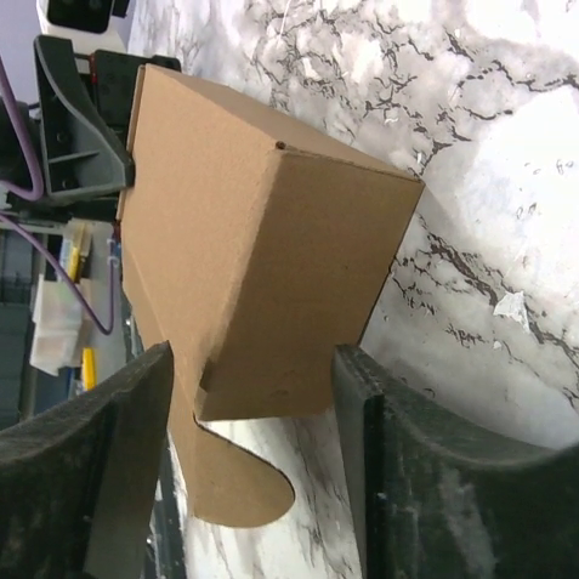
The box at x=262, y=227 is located 4 cm from the end effector's fingertips.
